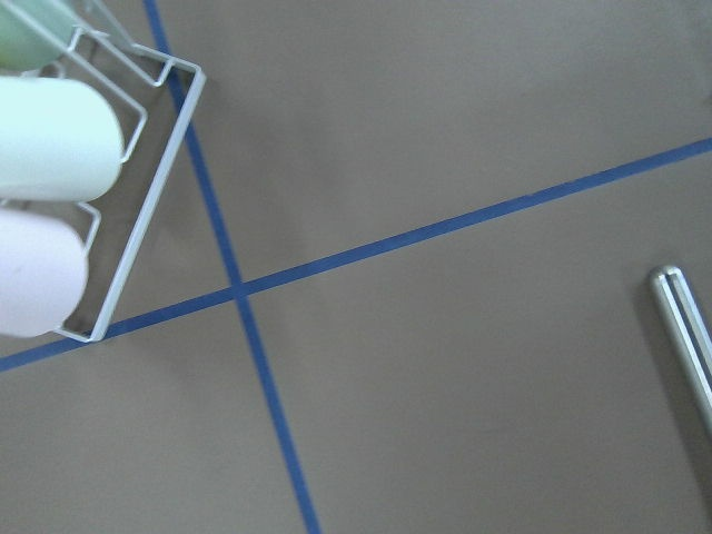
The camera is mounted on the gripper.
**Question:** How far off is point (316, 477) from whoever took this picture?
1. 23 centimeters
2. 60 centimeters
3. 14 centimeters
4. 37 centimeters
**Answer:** 4. 37 centimeters

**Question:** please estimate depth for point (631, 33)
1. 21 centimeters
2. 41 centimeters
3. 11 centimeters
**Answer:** 2. 41 centimeters

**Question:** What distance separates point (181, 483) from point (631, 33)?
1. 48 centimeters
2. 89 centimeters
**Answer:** 1. 48 centimeters

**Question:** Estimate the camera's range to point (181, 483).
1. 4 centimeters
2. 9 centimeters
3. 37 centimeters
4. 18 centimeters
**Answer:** 3. 37 centimeters

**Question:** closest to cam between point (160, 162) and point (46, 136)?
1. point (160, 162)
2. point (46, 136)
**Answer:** 2. point (46, 136)

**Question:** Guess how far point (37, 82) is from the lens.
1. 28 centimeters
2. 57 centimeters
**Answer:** 1. 28 centimeters

